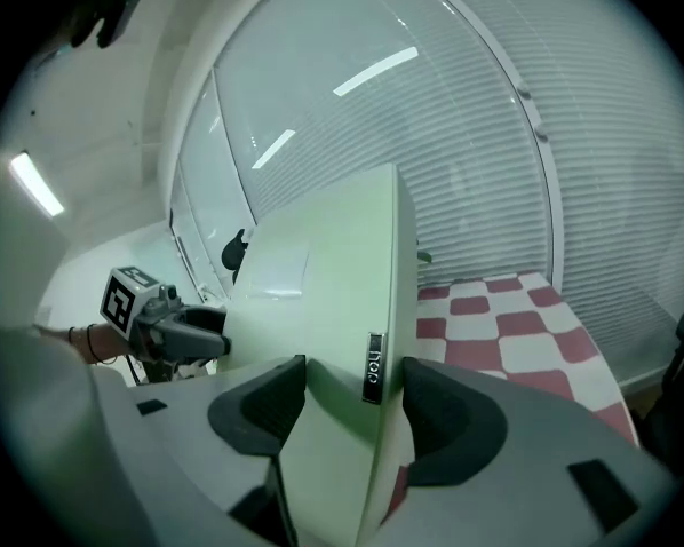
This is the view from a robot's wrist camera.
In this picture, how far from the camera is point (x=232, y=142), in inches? Point (x=232, y=142) sits about 28.1 in away.
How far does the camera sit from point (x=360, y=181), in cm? It's 12.9 cm away.
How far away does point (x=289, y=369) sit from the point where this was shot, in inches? Point (x=289, y=369) sits about 3.2 in away.
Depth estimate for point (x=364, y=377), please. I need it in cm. 8.4 cm, roughly.
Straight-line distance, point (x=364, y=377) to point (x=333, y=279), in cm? Roughly 6.2 cm.
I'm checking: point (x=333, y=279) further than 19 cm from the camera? no
